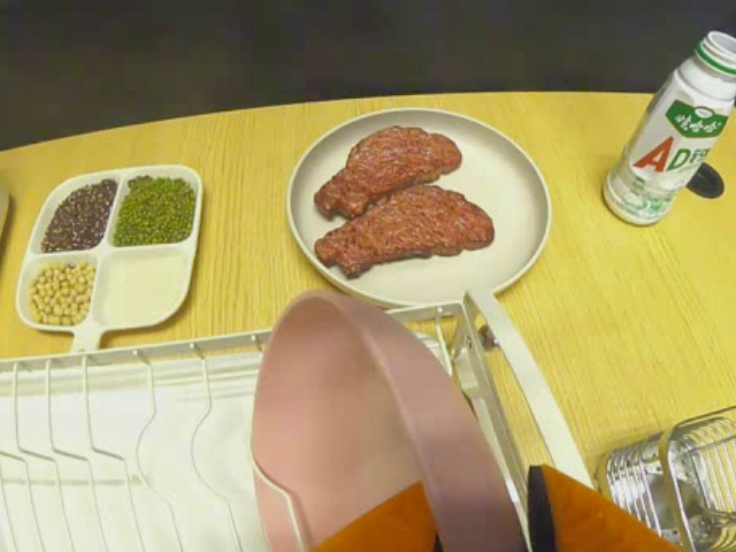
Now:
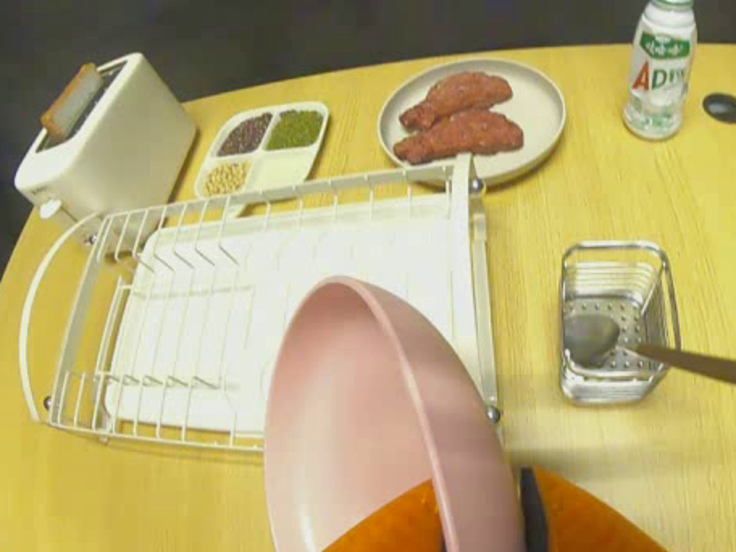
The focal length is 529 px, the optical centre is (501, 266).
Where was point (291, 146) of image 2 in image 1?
[152, 238]
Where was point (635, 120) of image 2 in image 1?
[626, 202]
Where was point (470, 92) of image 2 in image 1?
[409, 159]
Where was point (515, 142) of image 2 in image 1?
[484, 236]
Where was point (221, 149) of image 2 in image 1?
[47, 239]
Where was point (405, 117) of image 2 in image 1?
[324, 196]
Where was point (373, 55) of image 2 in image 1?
[260, 93]
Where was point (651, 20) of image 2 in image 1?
[691, 86]
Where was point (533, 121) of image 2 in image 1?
[502, 205]
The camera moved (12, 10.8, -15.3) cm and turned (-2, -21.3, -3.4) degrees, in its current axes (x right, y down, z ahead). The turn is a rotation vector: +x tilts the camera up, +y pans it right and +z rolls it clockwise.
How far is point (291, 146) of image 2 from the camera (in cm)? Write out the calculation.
Same point in image 1: (152, 238)
Lens distortion: too large to triangulate
Depth by eye ≈ 55.3 cm
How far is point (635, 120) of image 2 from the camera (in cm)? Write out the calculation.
Same point in image 1: (626, 202)
Lens distortion: too large to triangulate
Depth by eye ≈ 51.9 cm
